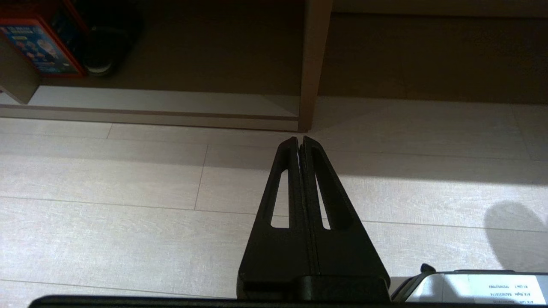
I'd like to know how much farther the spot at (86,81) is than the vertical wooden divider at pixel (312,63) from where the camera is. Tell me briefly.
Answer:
About 9.5 in further away.
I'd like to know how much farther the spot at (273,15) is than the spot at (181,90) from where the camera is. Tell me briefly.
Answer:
About 5.1 in further away.
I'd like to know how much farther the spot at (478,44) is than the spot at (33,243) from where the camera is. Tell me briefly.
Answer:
About 9.3 in further away.
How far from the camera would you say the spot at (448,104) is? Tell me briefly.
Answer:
33.1 in, roughly.
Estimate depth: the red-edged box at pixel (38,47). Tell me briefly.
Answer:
28.8 in from the camera.
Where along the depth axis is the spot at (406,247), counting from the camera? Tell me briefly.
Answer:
Approximately 26.3 in.
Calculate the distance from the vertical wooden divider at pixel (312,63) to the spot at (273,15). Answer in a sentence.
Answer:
It comes to 17.9 in.
